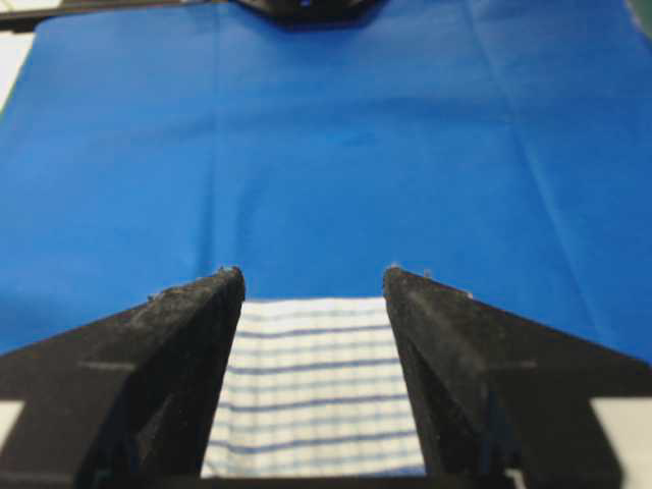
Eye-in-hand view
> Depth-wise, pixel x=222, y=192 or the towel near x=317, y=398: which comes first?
In this photo, of pixel x=222, y=192 and the towel near x=317, y=398, the one closer to the camera is the towel near x=317, y=398.
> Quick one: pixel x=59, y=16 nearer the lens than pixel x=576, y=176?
nope
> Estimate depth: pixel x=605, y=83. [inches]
From where the picture was taken, pixel x=605, y=83 is about 25.1 inches away.
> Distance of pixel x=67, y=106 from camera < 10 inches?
nope
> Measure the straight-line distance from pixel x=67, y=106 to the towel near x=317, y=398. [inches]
In the real scene, pixel x=67, y=106 and the towel near x=317, y=398 are separated by 15.8 inches, point to point.
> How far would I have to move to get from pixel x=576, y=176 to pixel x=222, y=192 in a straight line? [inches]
The real-world distance between pixel x=576, y=176 and pixel x=222, y=192 is approximately 11.6 inches.
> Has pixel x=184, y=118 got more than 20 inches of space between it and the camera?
yep
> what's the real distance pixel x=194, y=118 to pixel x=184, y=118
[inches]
The estimated distance from pixel x=184, y=118 to pixel x=194, y=118 is 0.3 inches.
